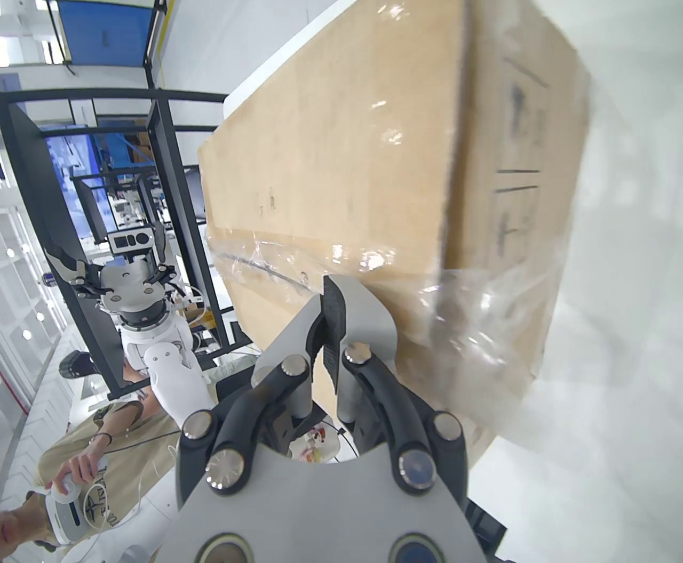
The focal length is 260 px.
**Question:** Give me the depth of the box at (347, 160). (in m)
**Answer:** about 0.113 meters

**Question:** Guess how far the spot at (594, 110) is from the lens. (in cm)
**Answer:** about 14.5 centimeters

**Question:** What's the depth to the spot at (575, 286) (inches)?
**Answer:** about 7.3 inches

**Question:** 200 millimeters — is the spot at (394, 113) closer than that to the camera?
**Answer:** yes

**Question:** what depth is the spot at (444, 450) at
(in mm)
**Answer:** about 64 millimeters

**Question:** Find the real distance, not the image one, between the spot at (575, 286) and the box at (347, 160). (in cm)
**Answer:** about 19.9 centimeters

